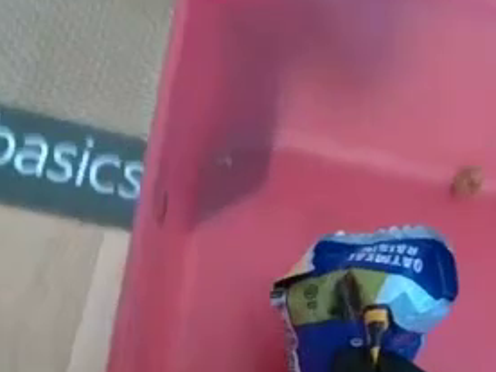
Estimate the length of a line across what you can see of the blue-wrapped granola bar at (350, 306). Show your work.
Physical size ≈ 3.5 cm
Opposite edges: (285, 339), (453, 255)
Size in the image = √((453 − 285)² + (339 − 255)²) = 188 px
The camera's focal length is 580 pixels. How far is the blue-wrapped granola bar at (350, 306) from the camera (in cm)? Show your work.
Depth = focal length × physical size / size in the image = 580 × 3.5 / 188 = 10.8 cm
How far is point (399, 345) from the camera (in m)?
0.105
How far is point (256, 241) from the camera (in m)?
0.147
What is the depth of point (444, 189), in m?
0.168
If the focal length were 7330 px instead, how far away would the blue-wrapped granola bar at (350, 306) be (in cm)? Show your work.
Depth = focal length × physical size / size in the image = 7330 × 3.5 / 188 = 136.5 cm
